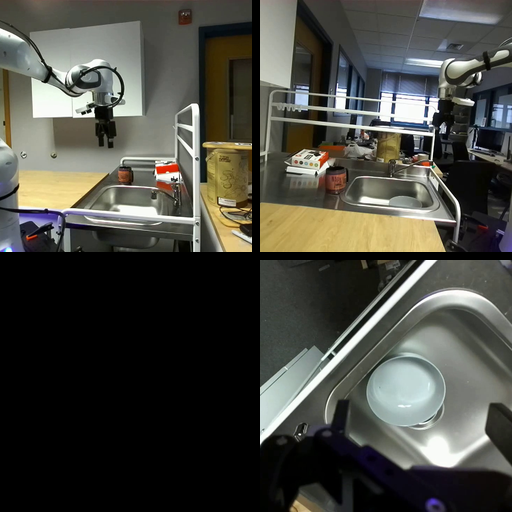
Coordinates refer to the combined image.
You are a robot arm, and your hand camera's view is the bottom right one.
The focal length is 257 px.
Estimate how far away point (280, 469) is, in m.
0.092
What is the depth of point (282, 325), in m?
1.383
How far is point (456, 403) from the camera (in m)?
0.654
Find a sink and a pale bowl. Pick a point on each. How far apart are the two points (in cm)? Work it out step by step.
Sink: at (474, 354), depth ≈ 59.7 cm
Pale bowl: at (406, 389), depth ≈ 64.3 cm
Gap in the image plane ≈ 17.4 cm
Depth gap = 64.3 - 59.7 = 4.6 cm
Total distance = sqrt(gap in the image plane^2 + depth gap^2) = sqrt(17.4^2 + 4.6^2) = 18.0 cm
